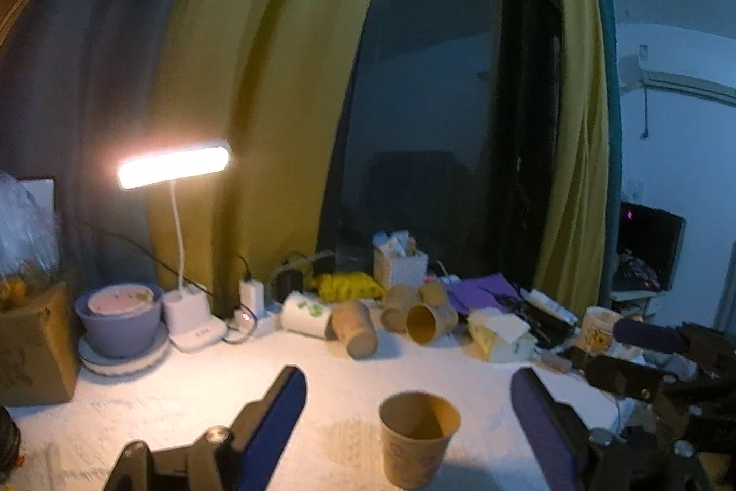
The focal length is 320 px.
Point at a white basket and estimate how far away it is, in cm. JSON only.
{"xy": [406, 271], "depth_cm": 68.7}
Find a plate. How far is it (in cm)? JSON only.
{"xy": [141, 360], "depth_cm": 32.5}
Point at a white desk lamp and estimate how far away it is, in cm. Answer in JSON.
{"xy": [193, 325], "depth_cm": 45.3}
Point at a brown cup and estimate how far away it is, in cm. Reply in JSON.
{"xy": [421, 423], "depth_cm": 30.0}
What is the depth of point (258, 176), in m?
0.490
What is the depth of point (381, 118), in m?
0.734
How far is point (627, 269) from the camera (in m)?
1.395
